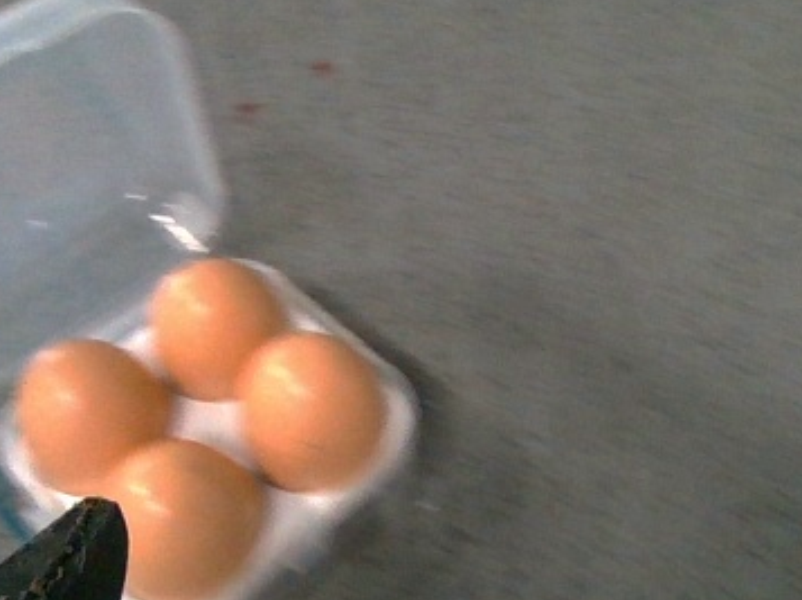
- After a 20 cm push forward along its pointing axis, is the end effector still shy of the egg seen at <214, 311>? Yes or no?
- no
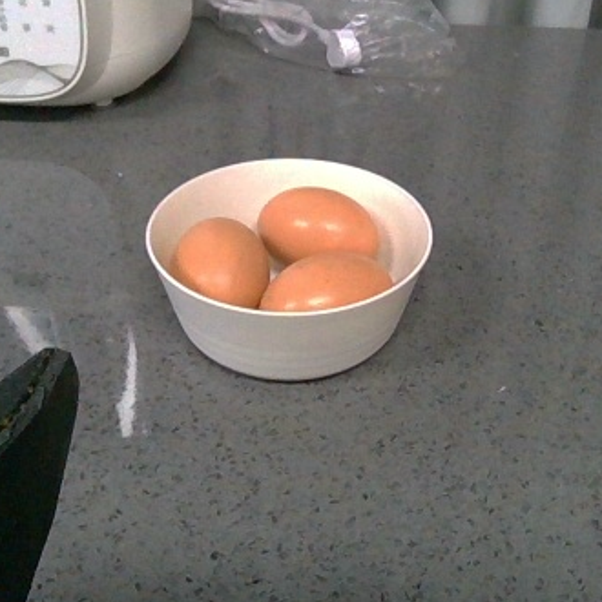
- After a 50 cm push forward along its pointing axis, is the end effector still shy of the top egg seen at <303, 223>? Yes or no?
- no
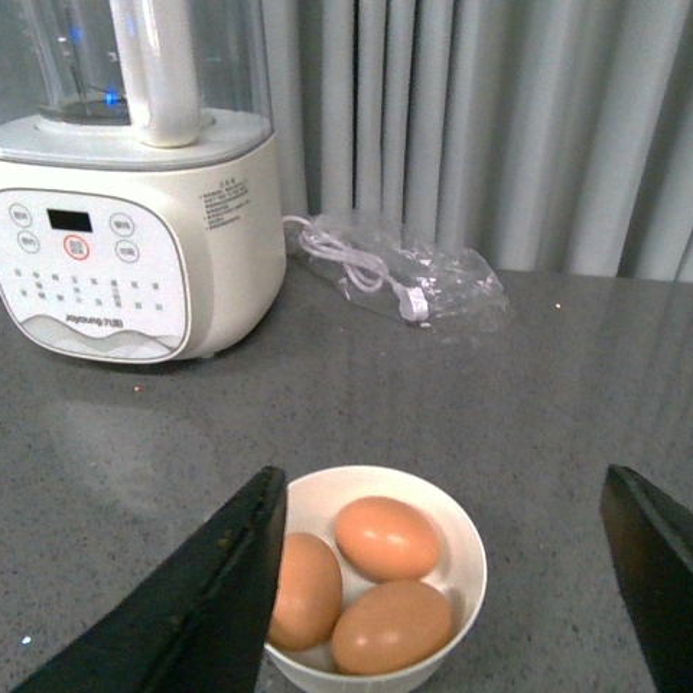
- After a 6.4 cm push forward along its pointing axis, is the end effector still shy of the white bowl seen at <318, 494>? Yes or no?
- yes
